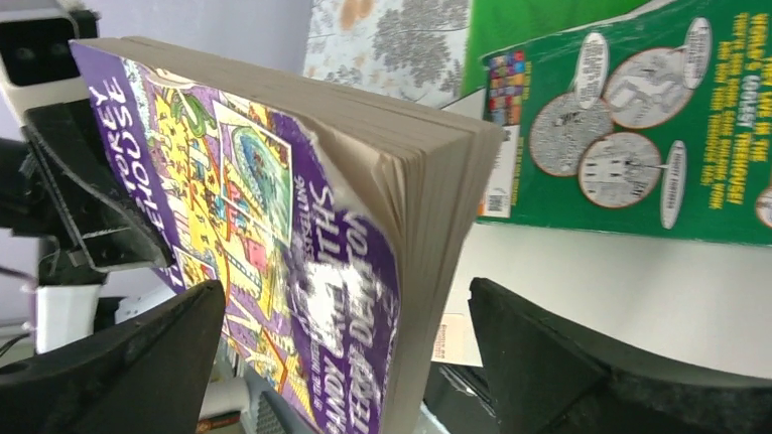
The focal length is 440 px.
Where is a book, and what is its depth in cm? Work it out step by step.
Location: (628, 103)
Endpoints: (625, 16), (625, 233)
Span in pixels = 233 - 16 = 217 px
Real span: about 12.8 cm
Depth = focal length * real span / span in pixels = 440 * 12.8 / 217 = 26.0 cm
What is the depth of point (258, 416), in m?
0.871
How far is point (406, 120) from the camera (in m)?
0.112
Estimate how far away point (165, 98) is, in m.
0.161
